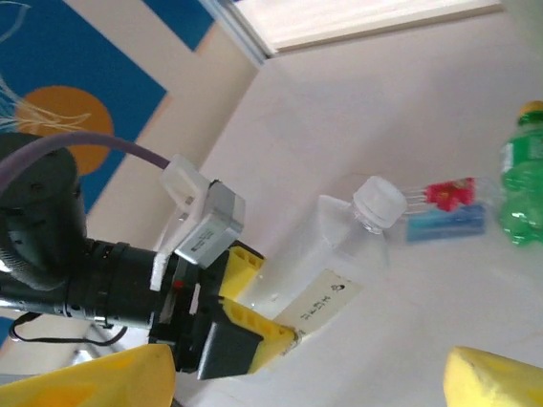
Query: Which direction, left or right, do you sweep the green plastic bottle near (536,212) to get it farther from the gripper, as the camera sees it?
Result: right
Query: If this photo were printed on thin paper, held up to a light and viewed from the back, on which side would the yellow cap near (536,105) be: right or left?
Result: left
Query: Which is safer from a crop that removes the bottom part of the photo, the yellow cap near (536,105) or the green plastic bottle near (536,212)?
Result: the yellow cap
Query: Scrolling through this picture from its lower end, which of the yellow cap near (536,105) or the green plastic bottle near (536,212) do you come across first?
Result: the green plastic bottle
